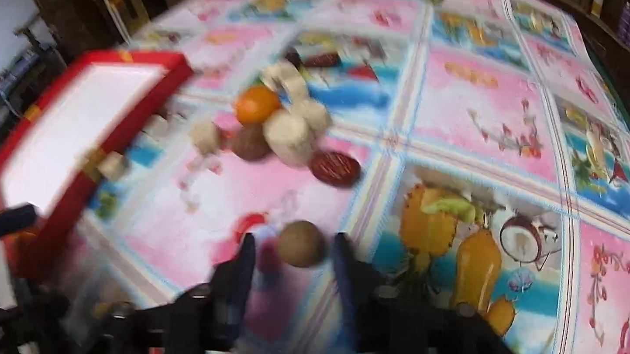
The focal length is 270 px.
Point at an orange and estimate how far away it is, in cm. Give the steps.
Position in the image: (257, 102)
Opposite edges: (238, 120), (272, 91)
Apparent size = √((272 - 238)² + (120 - 91)²) = 45 px
Actual size ≈ 3.0 cm
Depth = focal length · actual size / apparent size = 270 · 3.0 / 45 = 18.0 cm
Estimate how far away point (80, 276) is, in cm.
13.7
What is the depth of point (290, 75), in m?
0.19
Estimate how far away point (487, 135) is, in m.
0.15
